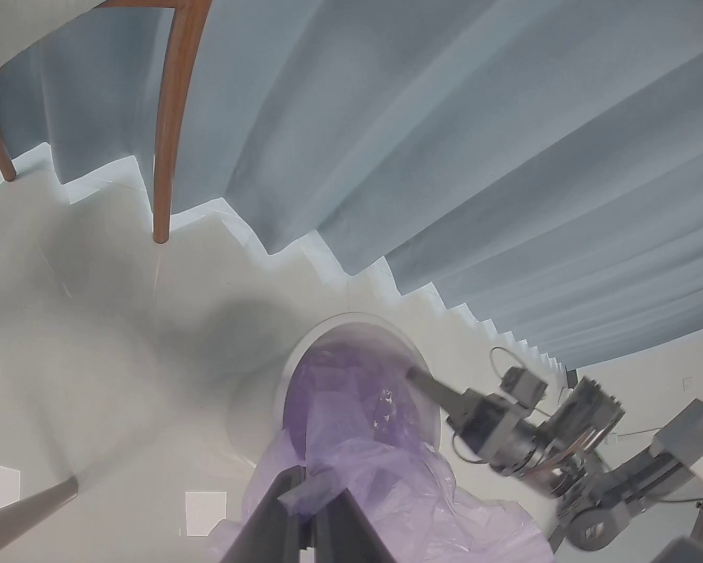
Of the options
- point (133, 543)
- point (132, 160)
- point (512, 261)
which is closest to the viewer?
point (133, 543)

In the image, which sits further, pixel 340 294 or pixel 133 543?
pixel 340 294

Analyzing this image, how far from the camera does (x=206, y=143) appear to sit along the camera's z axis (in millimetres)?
318

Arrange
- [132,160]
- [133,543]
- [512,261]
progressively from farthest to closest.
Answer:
1. [512,261]
2. [132,160]
3. [133,543]

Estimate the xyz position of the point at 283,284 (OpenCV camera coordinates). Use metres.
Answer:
(-0.135, 0.004, 0.528)

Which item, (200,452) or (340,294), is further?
(340,294)

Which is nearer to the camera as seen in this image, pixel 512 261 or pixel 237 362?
pixel 237 362

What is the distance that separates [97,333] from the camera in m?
0.280

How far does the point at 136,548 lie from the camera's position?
0.575ft

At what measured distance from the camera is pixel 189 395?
331 mm

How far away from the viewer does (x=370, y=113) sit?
0.288 meters

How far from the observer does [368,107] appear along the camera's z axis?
28.5 cm

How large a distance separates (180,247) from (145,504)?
0.419 metres

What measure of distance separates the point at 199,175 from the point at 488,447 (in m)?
0.505

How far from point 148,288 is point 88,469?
0.948 feet

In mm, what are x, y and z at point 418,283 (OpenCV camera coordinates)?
(160, 2, 654)

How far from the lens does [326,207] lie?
1.565ft

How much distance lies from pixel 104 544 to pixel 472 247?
793mm

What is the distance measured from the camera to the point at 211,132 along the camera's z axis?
0.306 metres

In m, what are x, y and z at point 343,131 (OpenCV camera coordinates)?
(-0.005, -0.181, 0.315)

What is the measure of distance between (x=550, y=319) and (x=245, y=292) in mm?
1063

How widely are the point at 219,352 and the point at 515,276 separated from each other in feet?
2.288

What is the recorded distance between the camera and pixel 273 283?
0.513 metres
